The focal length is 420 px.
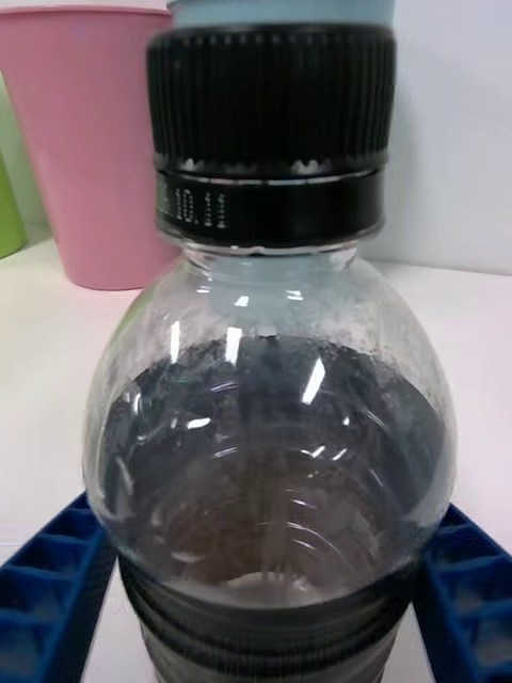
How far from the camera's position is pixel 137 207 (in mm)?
371

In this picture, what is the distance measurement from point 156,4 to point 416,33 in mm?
248

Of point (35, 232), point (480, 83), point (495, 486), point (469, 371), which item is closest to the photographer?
point (495, 486)

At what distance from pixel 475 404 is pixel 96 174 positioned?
33.6cm

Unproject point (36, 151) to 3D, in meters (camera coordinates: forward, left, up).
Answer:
(0.350, 0.181, 0.164)

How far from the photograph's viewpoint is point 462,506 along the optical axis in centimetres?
19.7

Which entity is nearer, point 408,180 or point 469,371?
point 469,371

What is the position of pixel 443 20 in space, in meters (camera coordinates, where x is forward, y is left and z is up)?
(0.330, -0.152, 0.258)

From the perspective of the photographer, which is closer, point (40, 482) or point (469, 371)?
point (40, 482)

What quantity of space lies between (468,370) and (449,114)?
23.2 cm

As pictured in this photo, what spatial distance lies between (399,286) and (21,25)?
362 mm

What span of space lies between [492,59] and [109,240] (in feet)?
1.155

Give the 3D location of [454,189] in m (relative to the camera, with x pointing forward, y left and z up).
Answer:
(0.390, -0.191, 0.146)

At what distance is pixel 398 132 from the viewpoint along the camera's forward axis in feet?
1.250

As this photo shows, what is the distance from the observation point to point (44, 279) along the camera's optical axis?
0.439 metres

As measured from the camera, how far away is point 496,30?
0.323m

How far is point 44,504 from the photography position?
0.673 feet

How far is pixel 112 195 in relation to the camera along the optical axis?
360 mm

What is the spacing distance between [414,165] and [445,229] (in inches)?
2.76

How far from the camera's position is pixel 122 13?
0.971ft

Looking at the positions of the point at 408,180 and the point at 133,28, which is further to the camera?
the point at 408,180

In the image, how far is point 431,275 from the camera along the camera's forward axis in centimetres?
41.9

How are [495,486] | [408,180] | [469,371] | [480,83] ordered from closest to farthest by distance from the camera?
[495,486]
[469,371]
[480,83]
[408,180]
